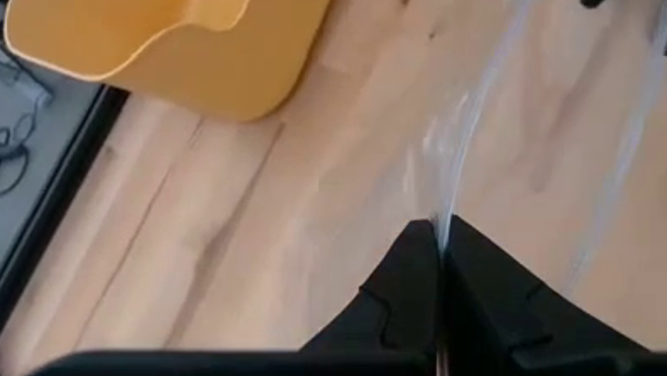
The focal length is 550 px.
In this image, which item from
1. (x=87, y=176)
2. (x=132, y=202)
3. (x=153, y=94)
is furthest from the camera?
(x=87, y=176)

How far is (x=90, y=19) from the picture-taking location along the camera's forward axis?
402mm

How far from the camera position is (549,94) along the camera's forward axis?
0.272 meters

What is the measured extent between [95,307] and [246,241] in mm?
153

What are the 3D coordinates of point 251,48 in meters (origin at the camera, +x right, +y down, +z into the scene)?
(-0.047, -0.082, 0.320)

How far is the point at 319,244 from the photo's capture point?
13.06 inches

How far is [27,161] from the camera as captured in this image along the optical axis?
2.297 meters

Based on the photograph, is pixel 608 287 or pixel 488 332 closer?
pixel 488 332

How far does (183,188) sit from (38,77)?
2.424m

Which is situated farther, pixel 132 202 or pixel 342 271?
pixel 132 202

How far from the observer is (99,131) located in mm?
484

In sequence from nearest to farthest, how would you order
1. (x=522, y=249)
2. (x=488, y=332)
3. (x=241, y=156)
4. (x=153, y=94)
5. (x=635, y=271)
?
1. (x=488, y=332)
2. (x=635, y=271)
3. (x=522, y=249)
4. (x=153, y=94)
5. (x=241, y=156)

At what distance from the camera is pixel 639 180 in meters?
0.239

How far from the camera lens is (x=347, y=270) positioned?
31.6 cm

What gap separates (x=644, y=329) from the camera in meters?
0.225

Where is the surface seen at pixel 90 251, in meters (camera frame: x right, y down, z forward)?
(-0.193, 0.050, 0.459)

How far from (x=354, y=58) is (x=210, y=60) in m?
0.094

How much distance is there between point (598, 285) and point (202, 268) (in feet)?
0.823

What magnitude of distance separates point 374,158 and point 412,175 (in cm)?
2.8

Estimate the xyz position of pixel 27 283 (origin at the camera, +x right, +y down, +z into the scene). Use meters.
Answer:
(-0.262, 0.081, 0.497)

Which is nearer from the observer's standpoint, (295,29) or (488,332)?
(488,332)

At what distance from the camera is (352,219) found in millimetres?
322

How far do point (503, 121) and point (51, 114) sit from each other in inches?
93.32
